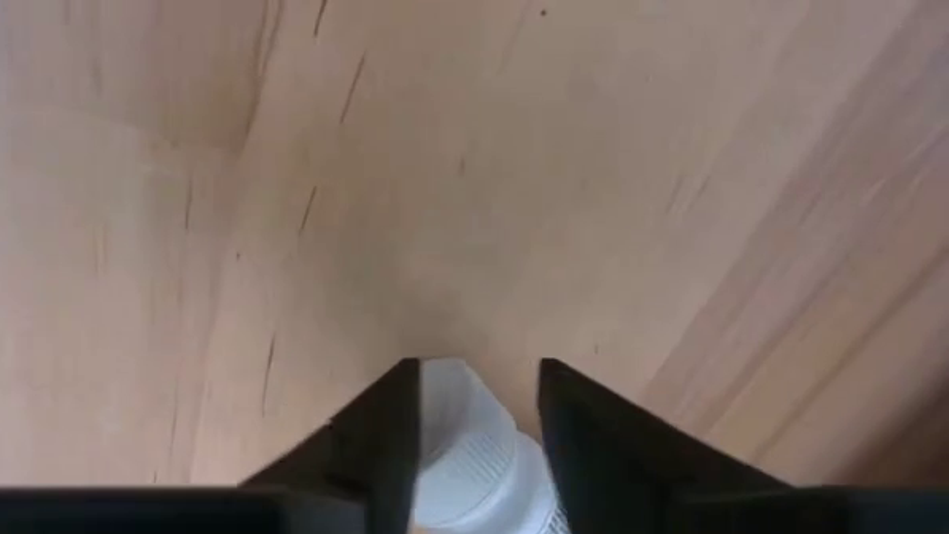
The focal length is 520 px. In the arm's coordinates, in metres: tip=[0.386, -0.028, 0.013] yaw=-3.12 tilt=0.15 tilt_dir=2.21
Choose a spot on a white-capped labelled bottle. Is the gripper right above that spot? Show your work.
White-capped labelled bottle: pixel (482, 493)
Spot straight below the gripper: (471, 333)
Gap right in the image: about -0.001 m
Gap up in the image: about -0.027 m
Image right, in the arm's axes = (cos(yaw), sin(yaw)) = (cos(-3.12), sin(-3.12)) = (-1.000, -0.022)
Image up, in the arm's axes = (-sin(yaw), cos(yaw)) = (0.022, -1.000)
Move = gap right * image right + gap up * image up = -0.001 * (-1.000, -0.022) + (-0.027) * (0.022, -1.000) = (0.000, 0.027) m
Target = tip + move = (0.386, -0.028) + (0.000, 0.027) = (0.386, -0.001) m
Distance to move = sqrt(0.000^2 + 0.027^2) = 0.027 m
Lined up (within 0.02 m)? 0.027 >= 0.02, so no
